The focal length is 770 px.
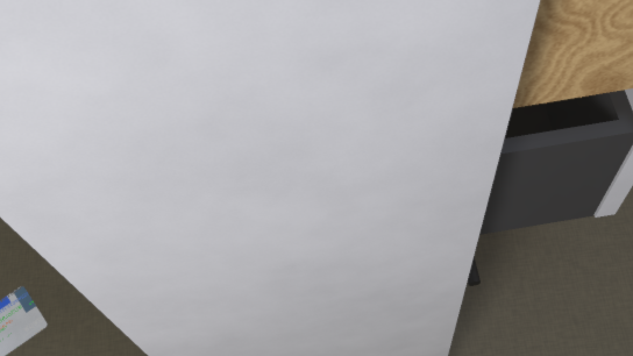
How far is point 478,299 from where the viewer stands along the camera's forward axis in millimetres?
728

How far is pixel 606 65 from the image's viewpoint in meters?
0.313

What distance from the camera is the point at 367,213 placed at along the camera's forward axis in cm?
34.4

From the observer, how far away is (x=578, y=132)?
36.9cm

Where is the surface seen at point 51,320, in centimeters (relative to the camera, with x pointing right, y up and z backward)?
(-25.9, -14.0, -75.5)

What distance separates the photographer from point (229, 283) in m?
0.393

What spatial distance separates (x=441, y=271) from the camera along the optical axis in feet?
1.385

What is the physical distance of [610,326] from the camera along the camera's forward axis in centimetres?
70.5

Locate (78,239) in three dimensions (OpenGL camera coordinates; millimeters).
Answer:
(-100, -26, -326)

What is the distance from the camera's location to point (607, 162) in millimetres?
391

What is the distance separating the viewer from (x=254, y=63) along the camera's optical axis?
23.9 cm

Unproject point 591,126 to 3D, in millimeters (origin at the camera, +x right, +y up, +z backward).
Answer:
(133, 25, -370)
